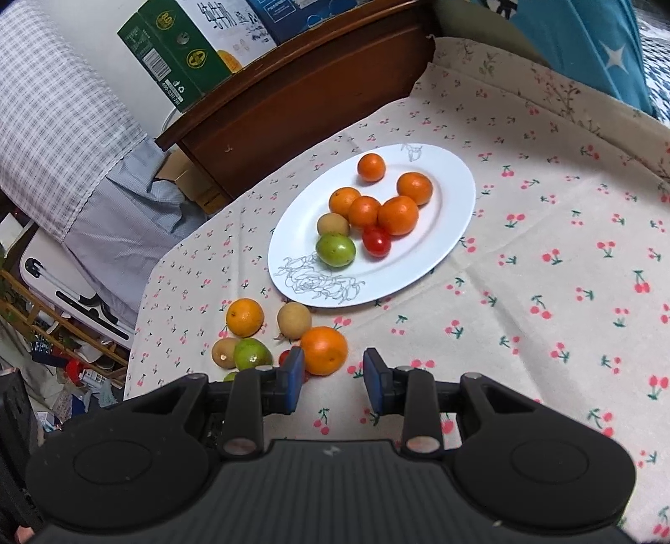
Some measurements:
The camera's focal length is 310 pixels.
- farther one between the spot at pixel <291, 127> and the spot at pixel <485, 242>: the spot at pixel <291, 127>
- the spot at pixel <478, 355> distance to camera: 16.3 cm
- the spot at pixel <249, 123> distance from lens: 43.5 cm
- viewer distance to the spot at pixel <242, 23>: 42.4 cm
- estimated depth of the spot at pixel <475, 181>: 24.8 cm
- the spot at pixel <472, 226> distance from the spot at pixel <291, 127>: 34.9 cm
